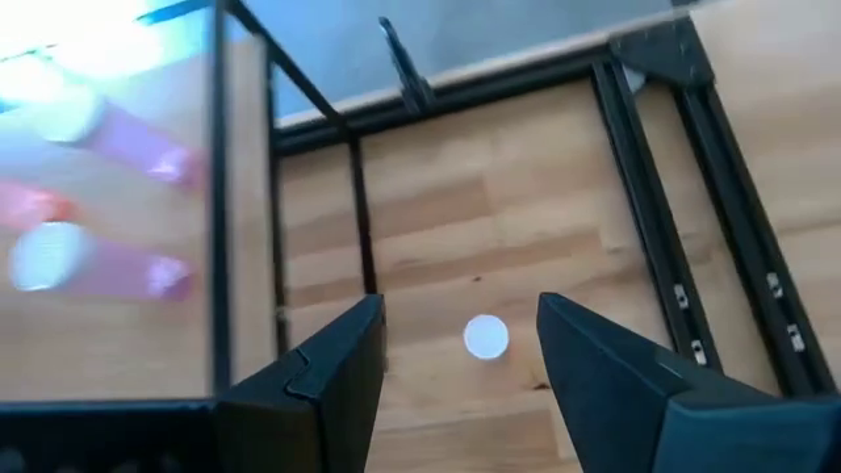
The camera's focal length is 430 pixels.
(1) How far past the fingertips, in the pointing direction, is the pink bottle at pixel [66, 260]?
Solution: 4.8 centimetres
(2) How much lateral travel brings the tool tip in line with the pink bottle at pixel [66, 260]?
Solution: left: 14.6 centimetres
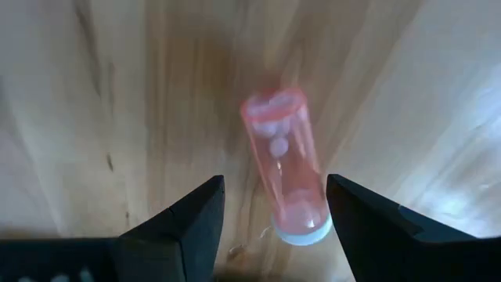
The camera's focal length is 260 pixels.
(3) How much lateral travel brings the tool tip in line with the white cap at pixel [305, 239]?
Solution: right: 1.3 centimetres
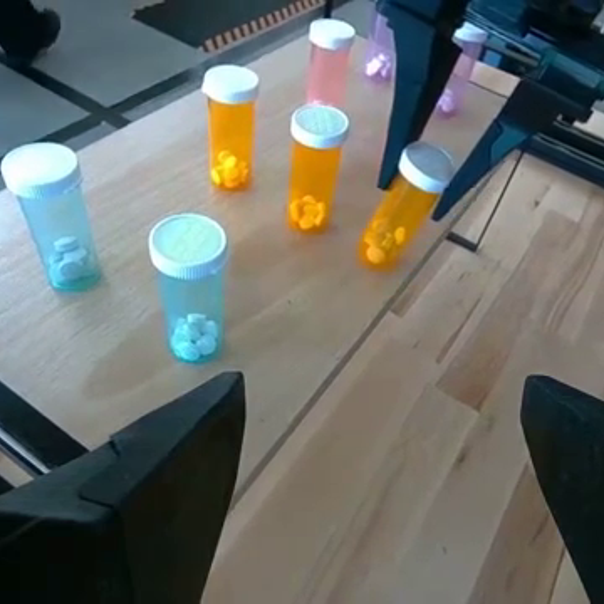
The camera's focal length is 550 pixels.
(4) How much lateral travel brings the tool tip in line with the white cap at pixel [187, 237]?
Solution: left: 6.6 centimetres
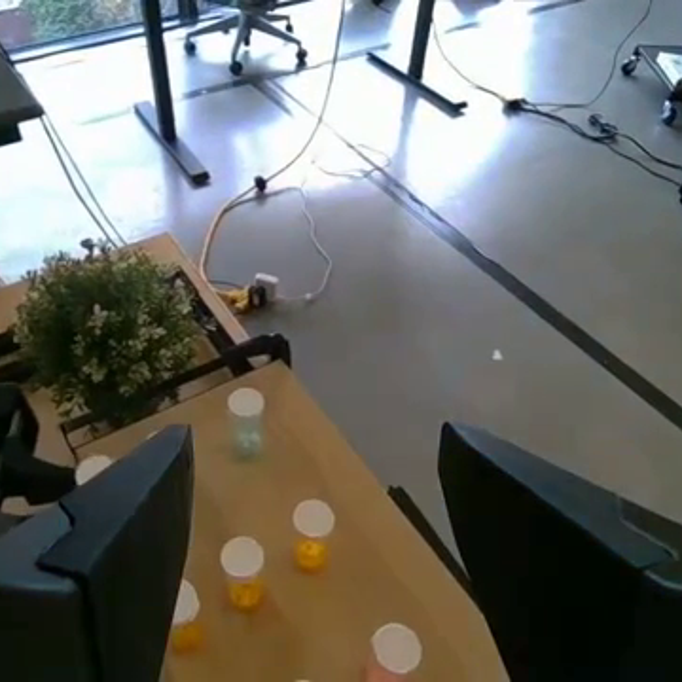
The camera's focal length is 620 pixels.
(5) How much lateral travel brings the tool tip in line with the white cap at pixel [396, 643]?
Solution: right: 6.1 centimetres
